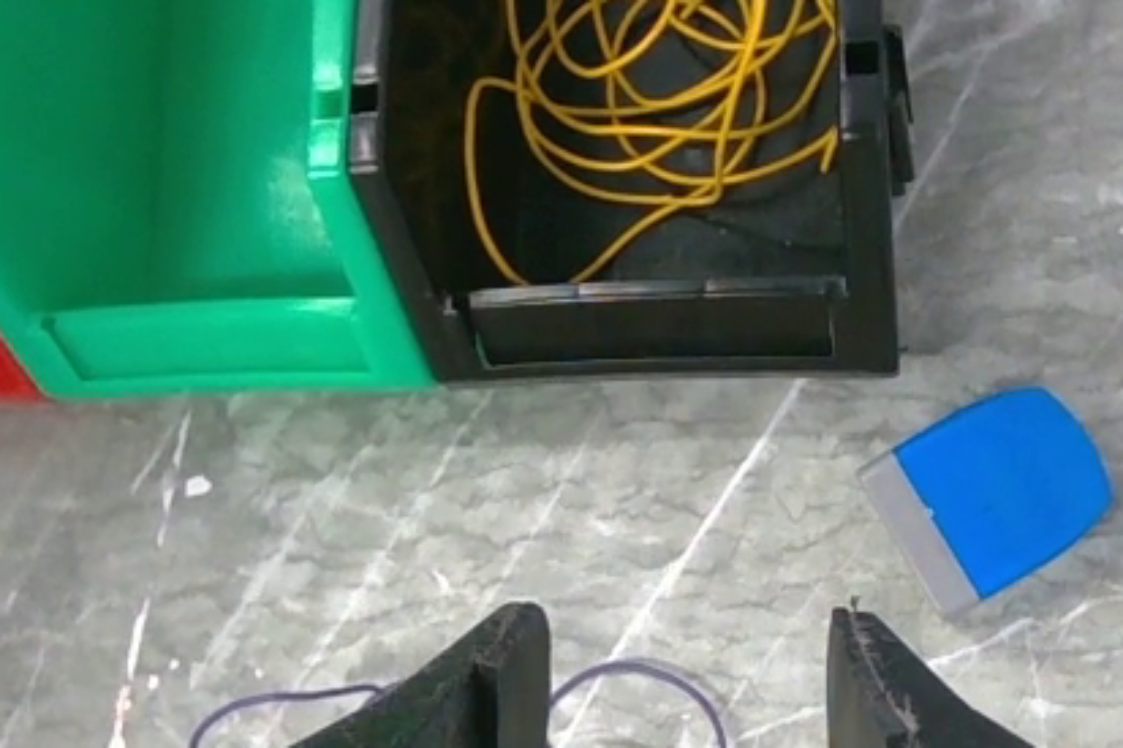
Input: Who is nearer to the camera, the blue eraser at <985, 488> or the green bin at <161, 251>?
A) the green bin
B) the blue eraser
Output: B
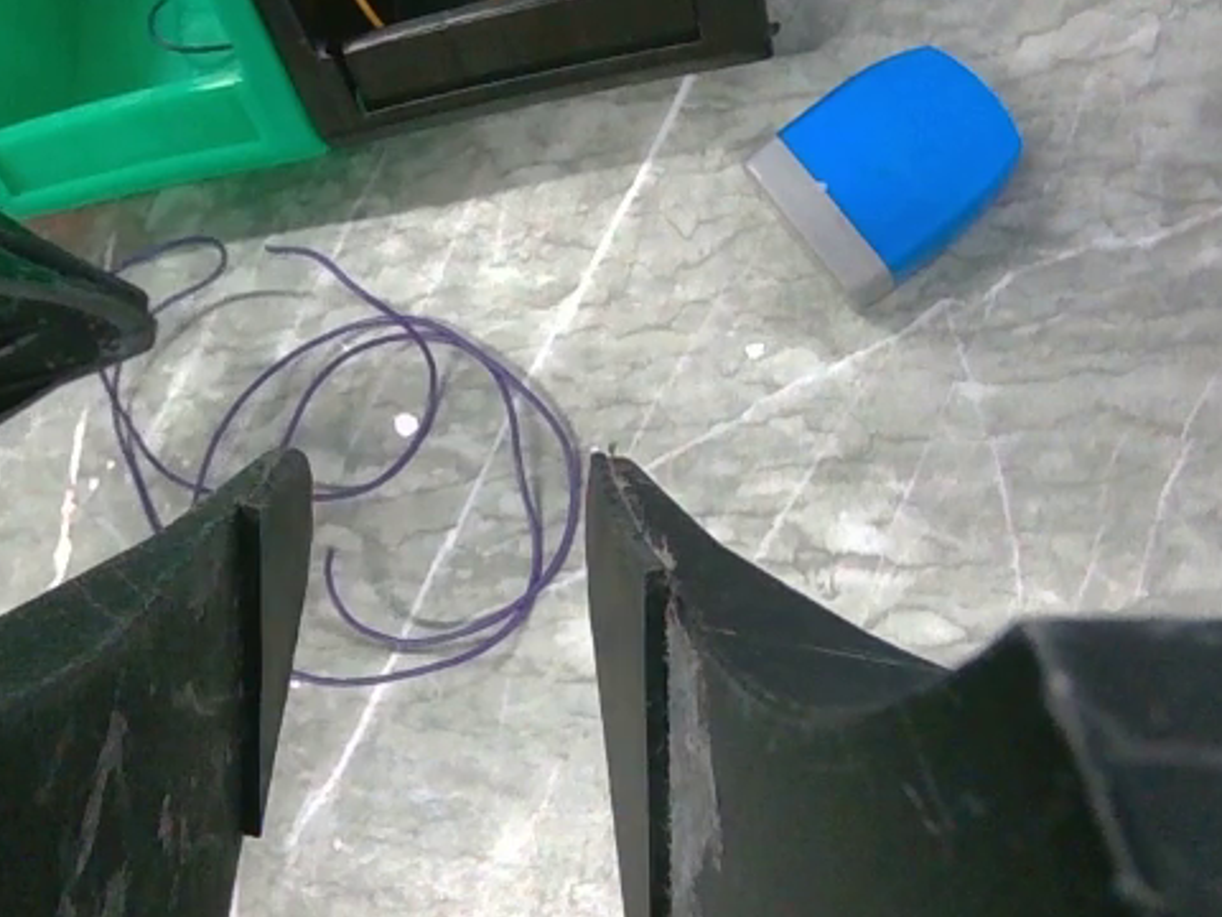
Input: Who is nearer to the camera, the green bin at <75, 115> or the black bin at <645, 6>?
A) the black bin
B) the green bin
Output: A
